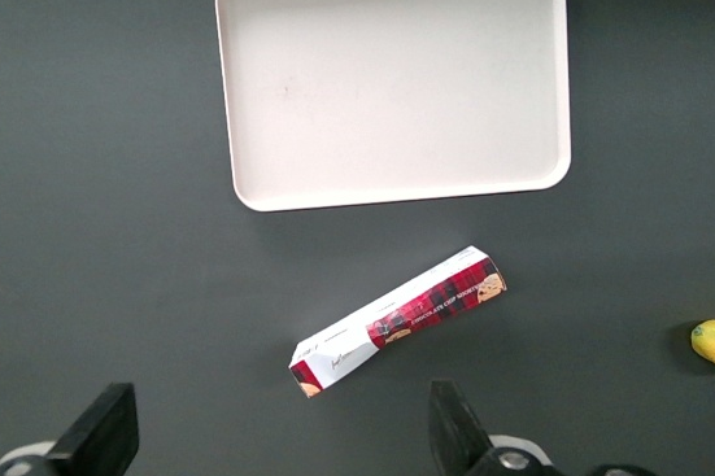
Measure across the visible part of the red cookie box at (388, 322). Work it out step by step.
True size ≈ 23.0 cm
Opposite edges: (294, 374), (494, 265)
Apparent size = √((494 - 294)² + (374 - 265)²) = 228 px
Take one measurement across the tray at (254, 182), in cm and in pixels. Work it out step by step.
True size ≈ 37.6 cm
Opposite edges: (225, 92), (568, 62)
Apparent size = √((568 - 225)² + (92 - 62)²) = 344 px
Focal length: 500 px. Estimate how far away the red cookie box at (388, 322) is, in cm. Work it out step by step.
Distance from the camera = focal length · true size / apparent size = 500 · 23.0 / 228 = 50.4 cm
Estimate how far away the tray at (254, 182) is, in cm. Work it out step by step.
Distance from the camera = focal length · true size / apparent size = 500 · 37.6 / 344 = 54.7 cm
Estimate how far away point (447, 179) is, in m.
0.57
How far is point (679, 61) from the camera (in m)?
0.54
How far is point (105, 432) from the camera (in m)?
0.13
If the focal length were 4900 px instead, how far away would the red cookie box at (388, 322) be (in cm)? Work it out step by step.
Distance from the camera = focal length · true size / apparent size = 4900 · 23.0 / 228 = 494.3 cm
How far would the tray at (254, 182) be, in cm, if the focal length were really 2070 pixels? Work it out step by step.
Distance from the camera = focal length · true size / apparent size = 2070 · 37.6 / 344 = 226.3 cm
